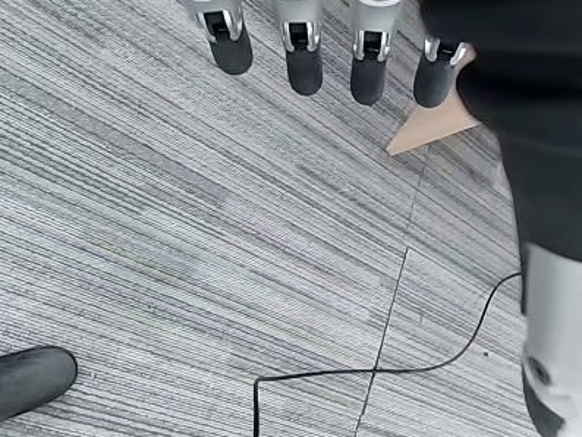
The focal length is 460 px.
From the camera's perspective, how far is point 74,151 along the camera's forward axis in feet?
2.054

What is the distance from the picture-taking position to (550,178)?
0.060 metres

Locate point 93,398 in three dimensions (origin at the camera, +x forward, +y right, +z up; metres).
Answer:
(0.610, -0.242, -0.221)

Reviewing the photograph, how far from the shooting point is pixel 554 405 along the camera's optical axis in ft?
0.270

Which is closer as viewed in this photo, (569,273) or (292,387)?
(569,273)

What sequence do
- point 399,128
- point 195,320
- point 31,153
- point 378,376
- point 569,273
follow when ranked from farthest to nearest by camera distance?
point 399,128, point 378,376, point 195,320, point 31,153, point 569,273

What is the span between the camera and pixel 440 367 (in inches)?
34.76

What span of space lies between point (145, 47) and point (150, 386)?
466mm

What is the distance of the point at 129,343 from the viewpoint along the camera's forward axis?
0.633 metres

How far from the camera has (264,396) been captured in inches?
27.87

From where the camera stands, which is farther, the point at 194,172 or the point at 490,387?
the point at 490,387

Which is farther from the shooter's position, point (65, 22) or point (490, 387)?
point (490, 387)

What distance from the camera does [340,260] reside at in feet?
2.621

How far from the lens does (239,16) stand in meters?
0.149

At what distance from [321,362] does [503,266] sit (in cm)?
51.8

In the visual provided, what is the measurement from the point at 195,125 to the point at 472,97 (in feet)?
2.192

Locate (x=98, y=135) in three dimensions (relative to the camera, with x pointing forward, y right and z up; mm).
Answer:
(641, -250, 110)

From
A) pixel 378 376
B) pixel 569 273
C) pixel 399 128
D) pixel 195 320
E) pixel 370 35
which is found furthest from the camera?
pixel 399 128

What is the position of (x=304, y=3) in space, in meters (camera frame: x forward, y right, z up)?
(0.146, 0.004, 0.068)

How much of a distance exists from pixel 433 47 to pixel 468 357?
906 millimetres

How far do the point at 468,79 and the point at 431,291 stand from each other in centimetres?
88.0

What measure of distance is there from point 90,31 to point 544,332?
705 mm

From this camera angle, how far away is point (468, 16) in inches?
2.31
